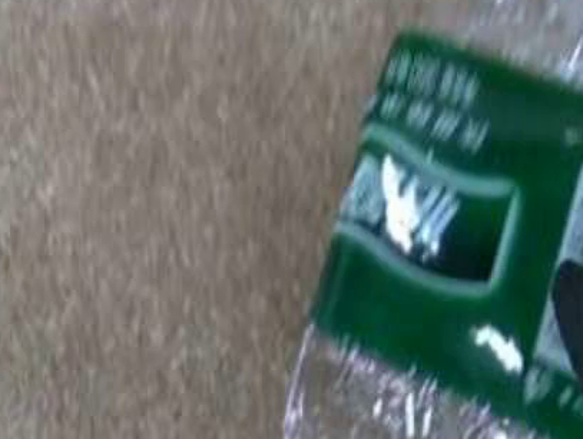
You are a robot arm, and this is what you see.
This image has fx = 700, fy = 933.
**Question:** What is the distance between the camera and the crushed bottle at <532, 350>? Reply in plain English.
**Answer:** It's about 13.3 cm away.

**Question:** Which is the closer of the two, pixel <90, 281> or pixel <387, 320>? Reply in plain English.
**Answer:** Closer: pixel <387, 320>

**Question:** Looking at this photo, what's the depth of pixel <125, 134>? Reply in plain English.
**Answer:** 20.7 cm, roughly.

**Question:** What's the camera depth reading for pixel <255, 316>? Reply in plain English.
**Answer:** It's about 19.3 cm away.

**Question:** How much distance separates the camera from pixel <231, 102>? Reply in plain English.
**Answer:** I'd estimate 19.9 cm.

